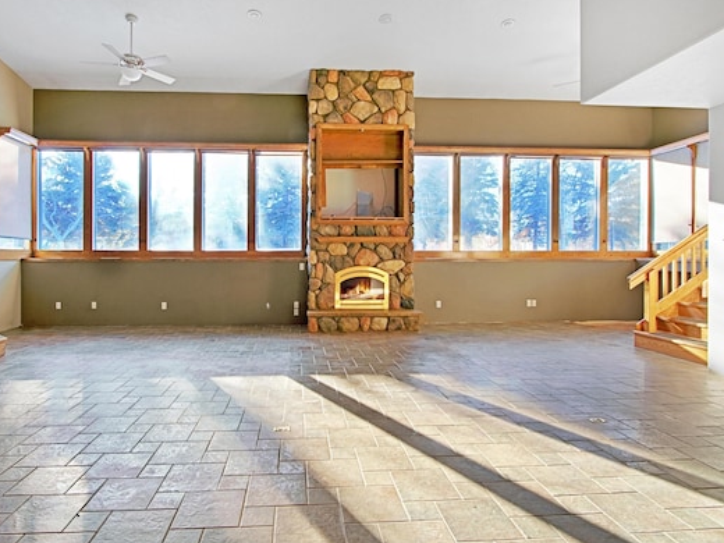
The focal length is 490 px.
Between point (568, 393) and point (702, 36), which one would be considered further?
point (568, 393)

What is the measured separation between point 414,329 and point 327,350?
6.28ft

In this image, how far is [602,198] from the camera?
338 inches

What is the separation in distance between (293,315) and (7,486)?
5775 mm

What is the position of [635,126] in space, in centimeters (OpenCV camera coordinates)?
(475, -253, 863)

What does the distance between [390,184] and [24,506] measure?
6230 mm

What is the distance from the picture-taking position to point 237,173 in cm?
798

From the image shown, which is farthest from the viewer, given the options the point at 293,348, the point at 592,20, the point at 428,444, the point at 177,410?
the point at 293,348

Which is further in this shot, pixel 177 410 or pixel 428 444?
pixel 177 410

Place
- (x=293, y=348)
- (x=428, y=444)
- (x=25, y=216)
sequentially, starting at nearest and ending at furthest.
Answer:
(x=428, y=444)
(x=293, y=348)
(x=25, y=216)

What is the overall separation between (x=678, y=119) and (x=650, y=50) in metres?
5.78

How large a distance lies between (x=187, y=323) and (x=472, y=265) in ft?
15.8

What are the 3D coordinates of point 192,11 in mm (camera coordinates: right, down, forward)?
(-1942, -2976, 5507)

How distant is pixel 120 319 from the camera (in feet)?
25.3

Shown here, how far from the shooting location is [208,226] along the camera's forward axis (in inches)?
313

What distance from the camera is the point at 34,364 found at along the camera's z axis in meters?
4.87

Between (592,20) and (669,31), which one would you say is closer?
(669,31)

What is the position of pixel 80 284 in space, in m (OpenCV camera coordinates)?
(-4.48, 0.21, 7.64)

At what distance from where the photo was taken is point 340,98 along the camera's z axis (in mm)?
7175

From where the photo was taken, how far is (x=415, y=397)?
3.83 meters

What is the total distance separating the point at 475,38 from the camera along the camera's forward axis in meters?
6.28

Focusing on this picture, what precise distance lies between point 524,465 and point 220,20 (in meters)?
5.66

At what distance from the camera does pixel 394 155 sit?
7.37m
